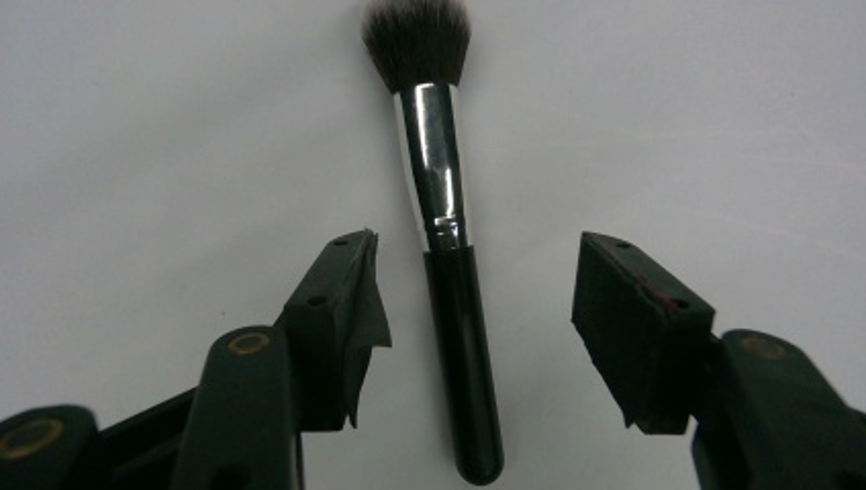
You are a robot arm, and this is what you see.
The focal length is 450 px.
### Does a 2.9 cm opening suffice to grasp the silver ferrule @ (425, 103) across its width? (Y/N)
Y

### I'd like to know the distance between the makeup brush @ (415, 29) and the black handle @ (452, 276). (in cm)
~7.5 cm

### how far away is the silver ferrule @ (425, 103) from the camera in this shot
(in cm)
~13.5 cm

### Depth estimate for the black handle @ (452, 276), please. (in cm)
~13.8 cm

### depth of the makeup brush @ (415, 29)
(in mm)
~130 mm

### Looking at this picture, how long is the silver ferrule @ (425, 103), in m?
~0.050 m

